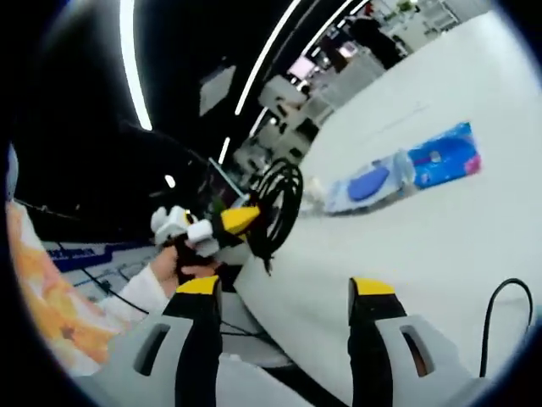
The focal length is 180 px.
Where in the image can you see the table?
[440,254]

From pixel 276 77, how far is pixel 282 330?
448.6cm

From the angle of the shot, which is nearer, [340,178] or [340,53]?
[340,178]

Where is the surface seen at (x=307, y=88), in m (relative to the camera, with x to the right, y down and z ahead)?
(0.475, -1.923, 2.676)

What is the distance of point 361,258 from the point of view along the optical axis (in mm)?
252

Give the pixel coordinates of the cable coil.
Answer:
[278, 199]

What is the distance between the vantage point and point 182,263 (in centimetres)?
21.4

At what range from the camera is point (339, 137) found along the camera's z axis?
0.694 meters

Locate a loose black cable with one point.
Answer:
(488, 318)

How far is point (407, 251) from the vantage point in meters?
0.184

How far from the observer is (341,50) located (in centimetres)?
221.2

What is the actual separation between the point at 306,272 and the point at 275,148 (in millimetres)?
4465

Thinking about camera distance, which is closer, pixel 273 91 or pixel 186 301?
pixel 186 301

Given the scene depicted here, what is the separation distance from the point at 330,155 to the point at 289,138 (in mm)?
3912

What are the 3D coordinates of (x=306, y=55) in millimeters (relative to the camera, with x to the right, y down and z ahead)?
(526, -2955, 2794)

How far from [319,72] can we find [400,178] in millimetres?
3767

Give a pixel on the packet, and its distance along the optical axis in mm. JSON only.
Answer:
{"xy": [406, 174], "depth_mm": 231}

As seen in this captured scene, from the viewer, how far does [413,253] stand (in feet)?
0.570

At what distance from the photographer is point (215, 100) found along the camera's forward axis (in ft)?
10.142

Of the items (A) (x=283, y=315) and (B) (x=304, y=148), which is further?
(B) (x=304, y=148)

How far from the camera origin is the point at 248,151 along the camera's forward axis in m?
4.742
